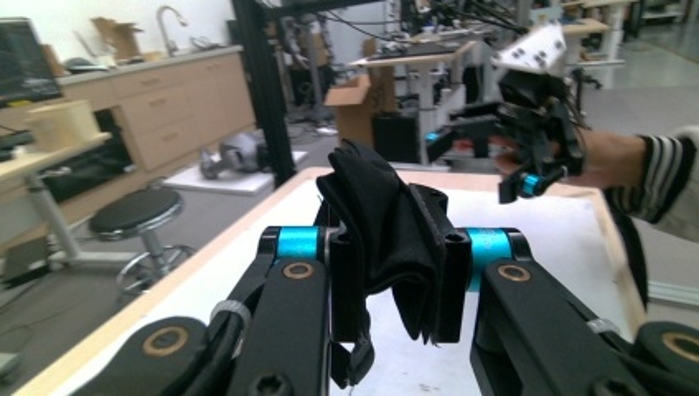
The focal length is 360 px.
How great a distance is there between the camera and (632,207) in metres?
0.368

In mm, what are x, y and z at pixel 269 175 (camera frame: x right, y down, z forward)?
(-543, -148, 2425)

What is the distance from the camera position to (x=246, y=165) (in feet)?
8.041

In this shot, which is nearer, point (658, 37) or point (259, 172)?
point (259, 172)

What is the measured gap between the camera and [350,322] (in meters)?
0.090

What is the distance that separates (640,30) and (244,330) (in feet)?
20.789

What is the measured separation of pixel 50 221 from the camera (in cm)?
161.2

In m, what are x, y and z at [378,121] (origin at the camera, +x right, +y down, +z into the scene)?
(0.181, -0.484, 2.271)

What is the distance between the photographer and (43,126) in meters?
1.286

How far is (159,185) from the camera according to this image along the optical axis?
8.666 ft

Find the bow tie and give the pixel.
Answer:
(388, 225)

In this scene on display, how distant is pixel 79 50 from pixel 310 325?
341.8cm

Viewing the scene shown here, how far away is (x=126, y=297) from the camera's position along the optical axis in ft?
4.918

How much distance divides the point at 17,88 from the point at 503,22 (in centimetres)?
219.0

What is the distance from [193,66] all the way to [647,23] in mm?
5482

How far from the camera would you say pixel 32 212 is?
1579 millimetres

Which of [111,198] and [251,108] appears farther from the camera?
[251,108]
